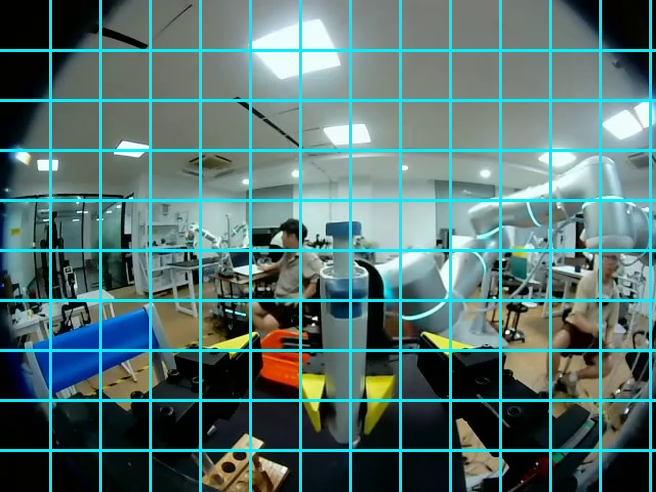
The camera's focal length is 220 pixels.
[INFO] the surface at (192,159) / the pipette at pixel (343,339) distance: 440 centimetres
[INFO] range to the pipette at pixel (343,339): 10 centimetres
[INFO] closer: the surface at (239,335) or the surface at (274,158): the surface at (239,335)
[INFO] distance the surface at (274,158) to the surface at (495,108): 376 centimetres
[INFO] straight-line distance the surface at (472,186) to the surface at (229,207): 654 centimetres
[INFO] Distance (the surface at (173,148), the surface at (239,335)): 303 centimetres
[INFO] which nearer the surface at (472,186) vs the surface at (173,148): the surface at (173,148)
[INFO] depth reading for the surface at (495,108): 151 centimetres
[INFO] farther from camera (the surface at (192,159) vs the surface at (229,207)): the surface at (229,207)
